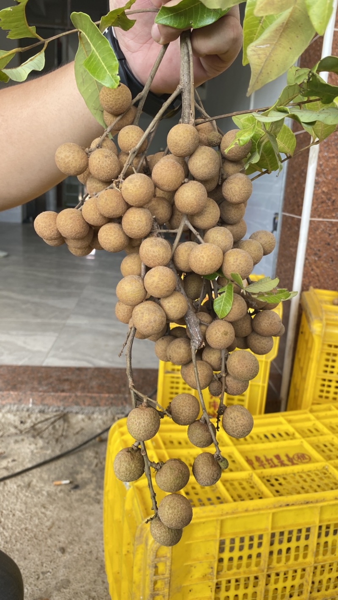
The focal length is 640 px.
Query: need width of the brown longan fruit at pixel (149, 318)
No need to be exact.
Result: About 24 mm
Query: need width of the single longan fruit at pixel (143, 423)
No need to be exact.
Result: About 27 mm
Query: need width of the fruit stem at pixel (203, 404)
No need to be exact.
Result: About 3 mm
Query: What is the longest measurement of the fruit stem at pixel (203, 404)? No need to be exact.
Result: About 94 mm
Query: Estimate how far the green leaf at pixel (87, 81) lies from the fruit stem at pixel (203, 404) in the physical scene. No need to be exact.
Result: About 270 mm
